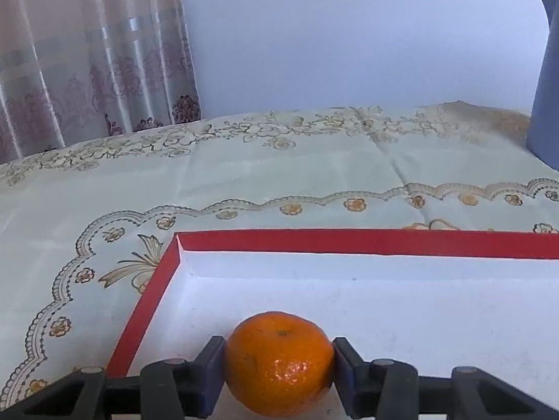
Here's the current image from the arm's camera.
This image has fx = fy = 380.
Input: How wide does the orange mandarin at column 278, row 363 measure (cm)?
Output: My estimate is 3.8 centimeters.
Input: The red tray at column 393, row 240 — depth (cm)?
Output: 21.8 centimeters or so.
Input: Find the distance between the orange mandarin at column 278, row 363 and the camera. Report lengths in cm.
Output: I'd estimate 12.3 centimeters.
